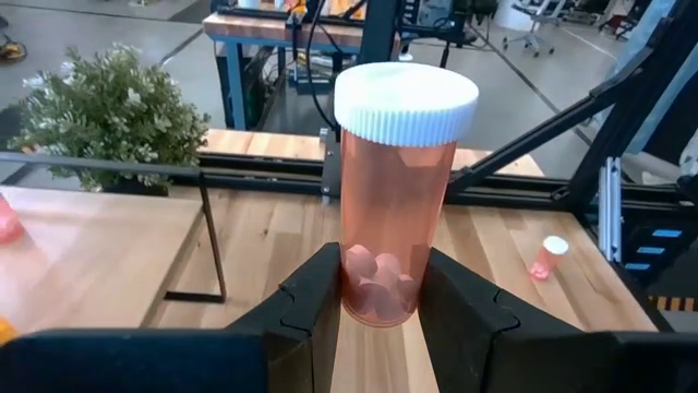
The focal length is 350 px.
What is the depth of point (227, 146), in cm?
65.2
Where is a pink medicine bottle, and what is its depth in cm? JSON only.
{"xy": [406, 103], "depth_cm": 6.4}
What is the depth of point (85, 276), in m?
0.247
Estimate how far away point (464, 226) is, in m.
0.552
